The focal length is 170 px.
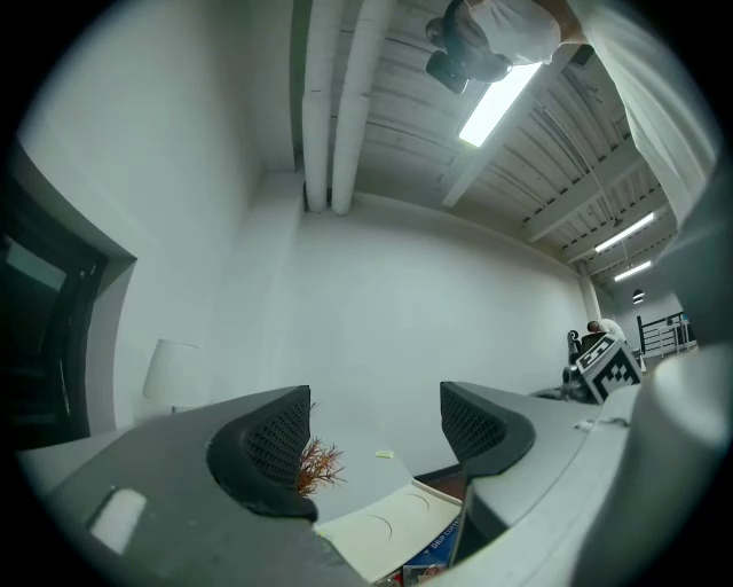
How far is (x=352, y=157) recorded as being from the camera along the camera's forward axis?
96.5 cm

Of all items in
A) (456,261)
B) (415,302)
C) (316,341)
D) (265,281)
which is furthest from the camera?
(456,261)

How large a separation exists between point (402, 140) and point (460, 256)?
3.996 ft

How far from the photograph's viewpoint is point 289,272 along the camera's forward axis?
3.956 feet

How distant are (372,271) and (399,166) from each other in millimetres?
1113

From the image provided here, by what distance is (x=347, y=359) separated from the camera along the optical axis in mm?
1133

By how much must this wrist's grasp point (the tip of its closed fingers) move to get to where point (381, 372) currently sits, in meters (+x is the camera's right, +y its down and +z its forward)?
(0.090, 0.493, 1.044)

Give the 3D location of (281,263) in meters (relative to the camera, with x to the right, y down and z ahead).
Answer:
(-0.568, -0.206, 1.051)

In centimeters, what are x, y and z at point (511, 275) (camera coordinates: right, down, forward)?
(169.0, -22.3, 169.4)

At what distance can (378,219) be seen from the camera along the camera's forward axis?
4.893ft

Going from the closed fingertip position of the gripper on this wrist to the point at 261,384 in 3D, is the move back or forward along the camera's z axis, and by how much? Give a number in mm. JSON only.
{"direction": "forward", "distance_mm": 711}

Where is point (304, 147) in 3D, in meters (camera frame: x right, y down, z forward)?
(-0.420, -0.968, 0.894)

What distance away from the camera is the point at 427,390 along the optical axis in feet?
3.87

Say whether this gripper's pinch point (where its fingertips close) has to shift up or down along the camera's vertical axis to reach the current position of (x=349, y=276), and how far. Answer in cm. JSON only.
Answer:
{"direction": "up", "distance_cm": 18.7}

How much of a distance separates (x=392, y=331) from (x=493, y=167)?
75.78 inches

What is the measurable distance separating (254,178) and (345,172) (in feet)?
2.35

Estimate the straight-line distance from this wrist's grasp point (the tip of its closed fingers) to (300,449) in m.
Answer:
0.07

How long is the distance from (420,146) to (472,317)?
163.3cm

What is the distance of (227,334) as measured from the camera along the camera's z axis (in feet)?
2.73

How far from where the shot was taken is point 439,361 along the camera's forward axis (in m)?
1.26

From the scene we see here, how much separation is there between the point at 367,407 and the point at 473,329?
43.74 inches

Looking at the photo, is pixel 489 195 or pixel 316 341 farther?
pixel 489 195

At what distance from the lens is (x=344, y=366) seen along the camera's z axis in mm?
1115

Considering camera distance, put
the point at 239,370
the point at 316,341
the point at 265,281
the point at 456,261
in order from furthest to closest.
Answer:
1. the point at 456,261
2. the point at 316,341
3. the point at 265,281
4. the point at 239,370

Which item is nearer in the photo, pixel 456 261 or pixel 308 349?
pixel 308 349

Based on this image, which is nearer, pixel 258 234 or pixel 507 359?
pixel 258 234

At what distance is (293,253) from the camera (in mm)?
1248
